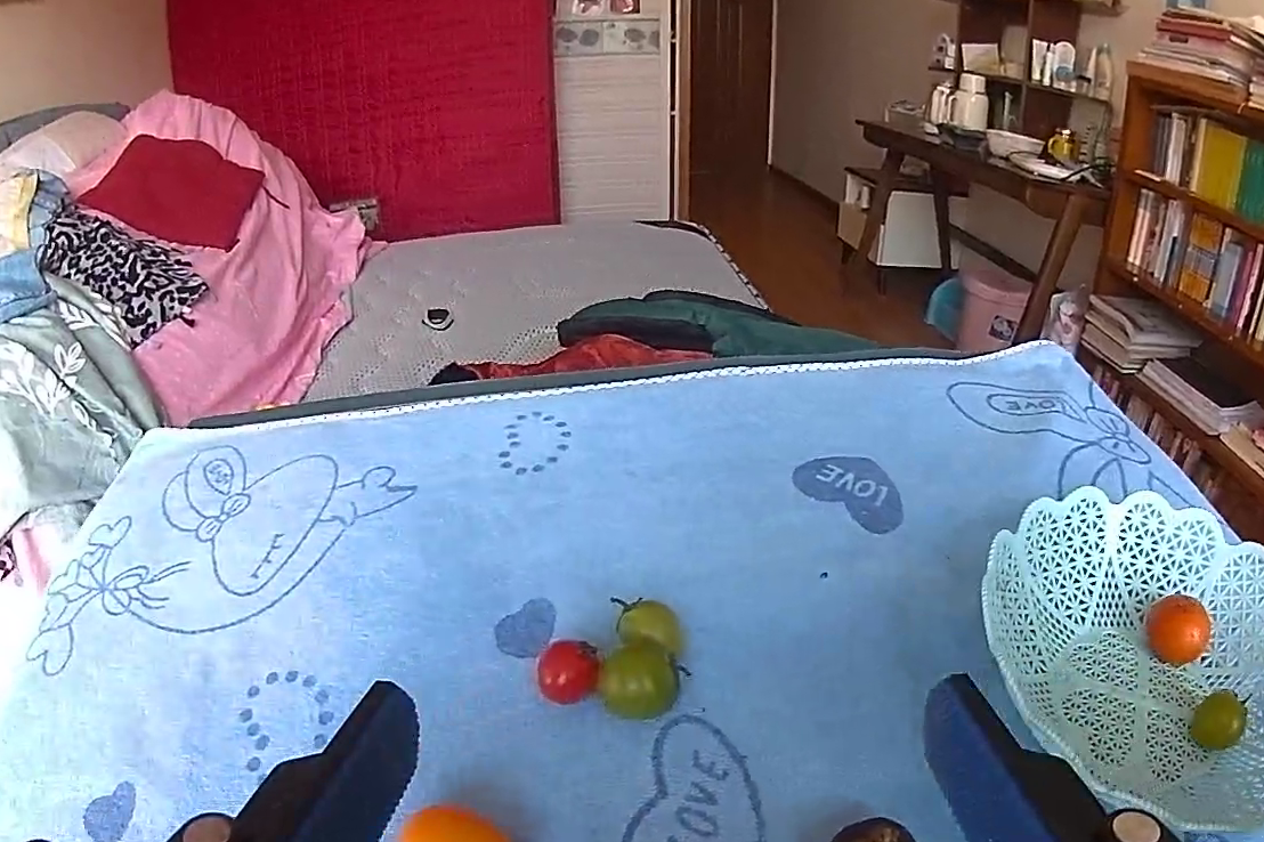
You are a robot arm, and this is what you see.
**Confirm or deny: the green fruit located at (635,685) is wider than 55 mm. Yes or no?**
no

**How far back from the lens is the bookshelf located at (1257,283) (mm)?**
The bookshelf located at (1257,283) sits about 1101 mm away.

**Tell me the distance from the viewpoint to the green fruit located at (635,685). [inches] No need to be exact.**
Depth: 11 in.

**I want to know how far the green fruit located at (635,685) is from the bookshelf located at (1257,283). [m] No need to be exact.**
About 1.65 m.

